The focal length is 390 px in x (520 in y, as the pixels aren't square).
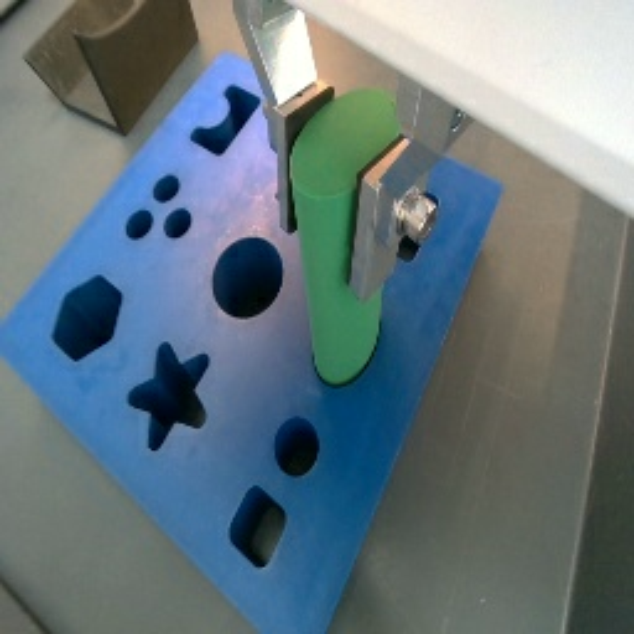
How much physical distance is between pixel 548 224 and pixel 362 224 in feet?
0.757

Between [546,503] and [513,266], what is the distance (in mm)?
121

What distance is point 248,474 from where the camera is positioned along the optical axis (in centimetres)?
18.9

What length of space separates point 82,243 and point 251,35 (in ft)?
0.613

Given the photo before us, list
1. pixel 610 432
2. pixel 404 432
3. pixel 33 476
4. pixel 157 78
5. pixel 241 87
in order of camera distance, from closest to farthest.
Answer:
pixel 404 432, pixel 610 432, pixel 33 476, pixel 241 87, pixel 157 78

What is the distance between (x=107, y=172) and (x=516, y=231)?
34.0 centimetres

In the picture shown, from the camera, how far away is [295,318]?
8.56 inches

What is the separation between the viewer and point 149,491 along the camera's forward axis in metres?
0.189

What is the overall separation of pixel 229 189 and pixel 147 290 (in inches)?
2.83

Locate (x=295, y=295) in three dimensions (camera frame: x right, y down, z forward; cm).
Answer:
(-0.8, -1.0, 22.3)

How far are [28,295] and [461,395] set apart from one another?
0.275 m

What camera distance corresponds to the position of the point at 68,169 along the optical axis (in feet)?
1.138

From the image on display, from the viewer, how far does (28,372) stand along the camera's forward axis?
0.219 m

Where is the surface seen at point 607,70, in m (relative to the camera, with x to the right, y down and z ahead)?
(0.046, -0.029, 0.059)

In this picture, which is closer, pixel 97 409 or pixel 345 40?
pixel 97 409

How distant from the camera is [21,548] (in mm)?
232

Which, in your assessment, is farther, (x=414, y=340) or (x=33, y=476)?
(x=33, y=476)

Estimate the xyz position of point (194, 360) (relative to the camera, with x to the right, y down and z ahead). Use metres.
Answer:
(-0.064, 0.017, 0.216)

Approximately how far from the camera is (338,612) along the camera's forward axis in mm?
207

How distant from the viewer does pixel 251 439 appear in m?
0.195

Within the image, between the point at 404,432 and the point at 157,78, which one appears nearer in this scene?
the point at 404,432

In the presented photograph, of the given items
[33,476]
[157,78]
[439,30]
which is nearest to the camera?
[439,30]

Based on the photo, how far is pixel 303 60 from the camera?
129 mm
